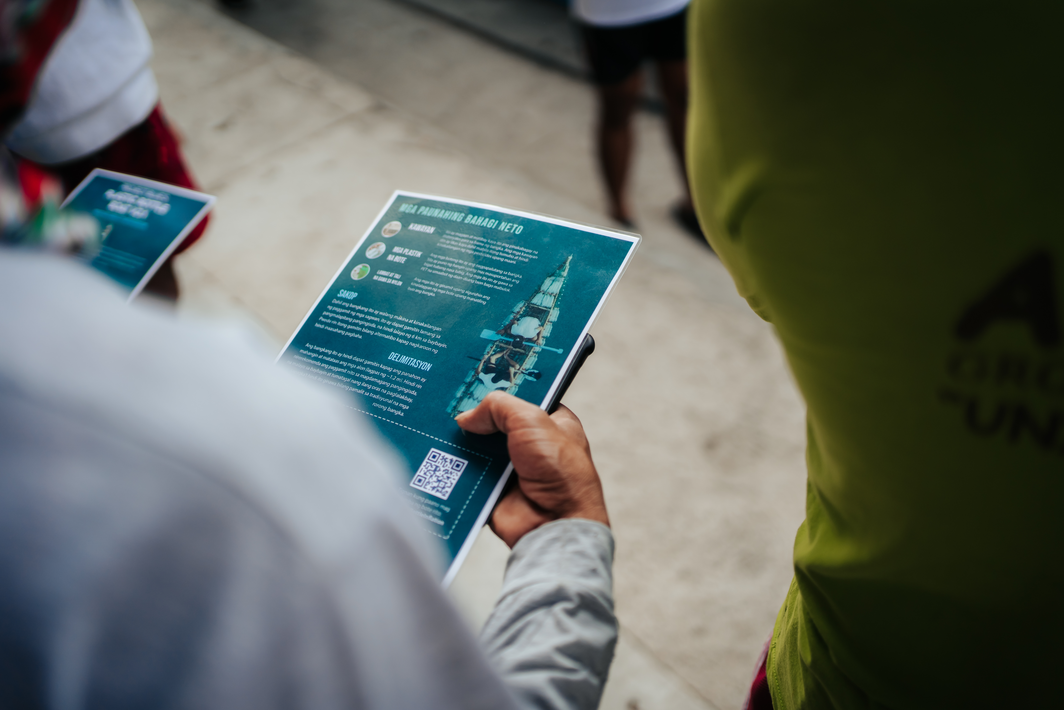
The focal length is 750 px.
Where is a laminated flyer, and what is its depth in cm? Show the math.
Pixel: (456, 335)
Edges: (405, 492), (520, 214)
Apparent span = sqrt((520 - 405)^2 + (492 - 214)^2) = 301 px
Actual span ≈ 24.0 cm
Distance from the camera = focal length * actual span / apparent span = 750 * 24.0 / 301 = 59.8 cm
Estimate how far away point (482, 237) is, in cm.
63.4
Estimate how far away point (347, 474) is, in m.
0.288
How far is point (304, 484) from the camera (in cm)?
28.0
